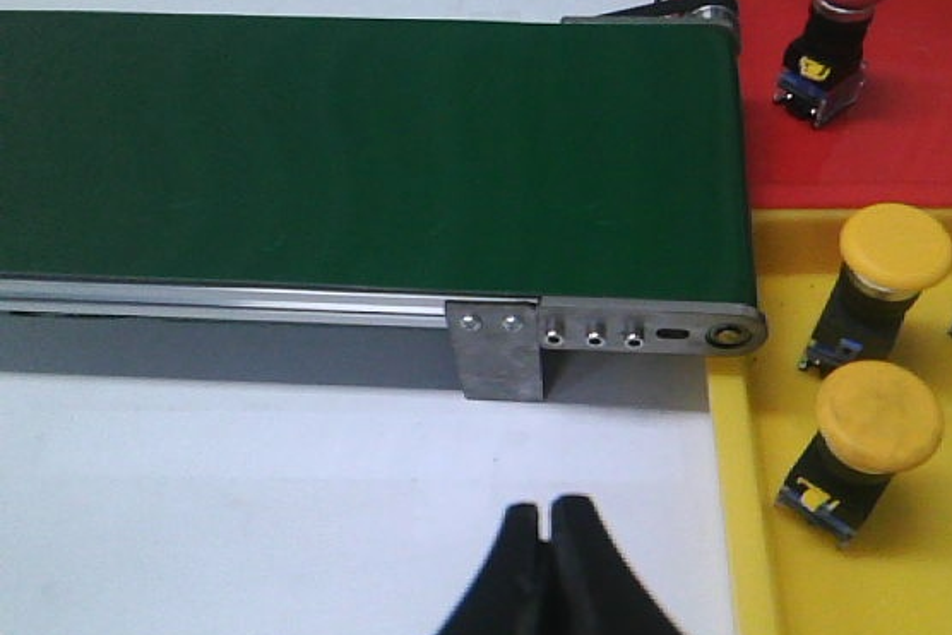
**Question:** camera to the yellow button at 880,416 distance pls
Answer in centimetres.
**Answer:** 26.2 centimetres

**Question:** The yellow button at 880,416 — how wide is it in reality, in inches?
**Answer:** 1.5 inches

